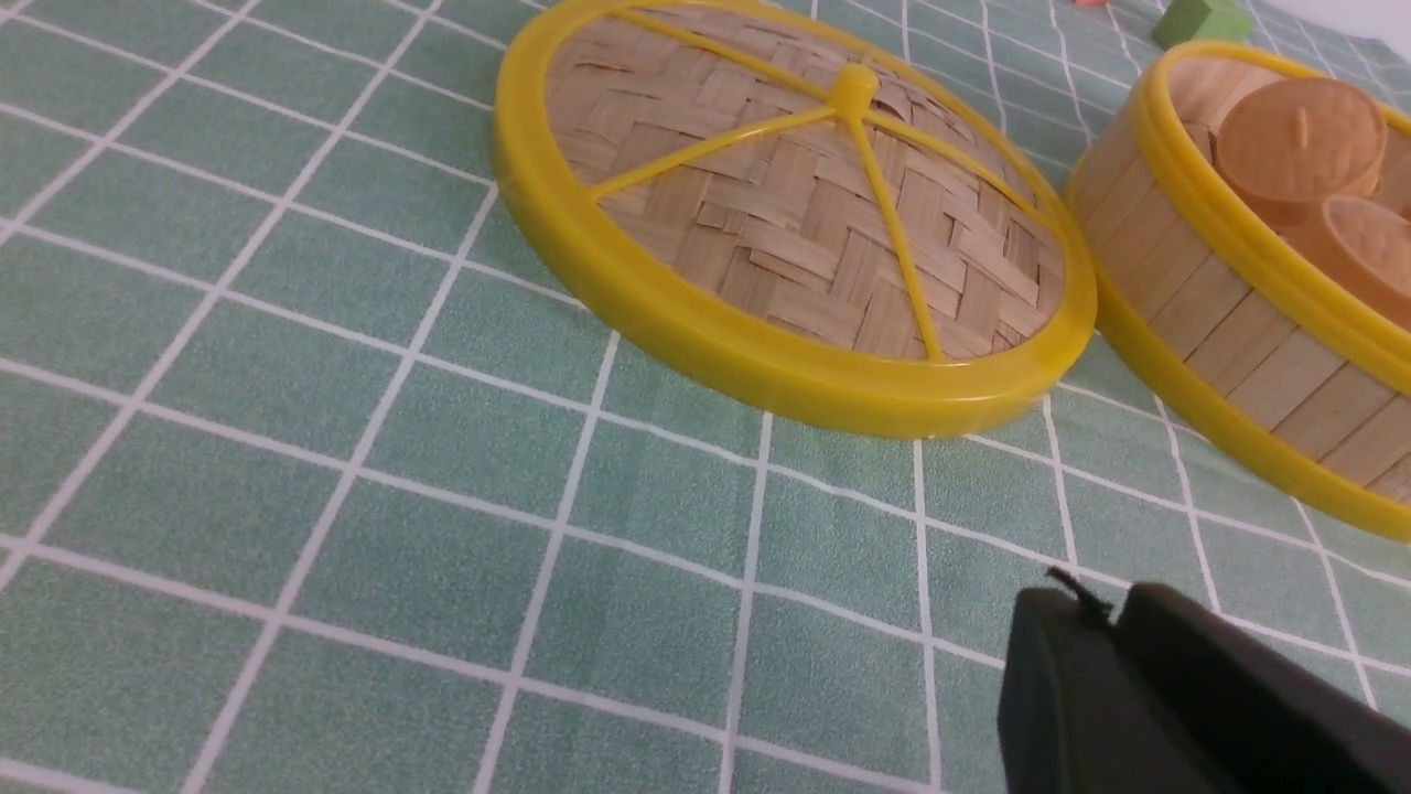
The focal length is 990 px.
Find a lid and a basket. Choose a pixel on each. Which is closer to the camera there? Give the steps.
Lid: pixel (815, 208), depth ≈ 30.4 cm
Basket: pixel (1189, 287), depth ≈ 34.2 cm
Compare the depths: 30.4 < 34.2
Closer to the camera: lid
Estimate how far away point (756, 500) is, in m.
0.26
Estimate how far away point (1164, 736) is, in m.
0.09
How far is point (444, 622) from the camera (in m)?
0.21
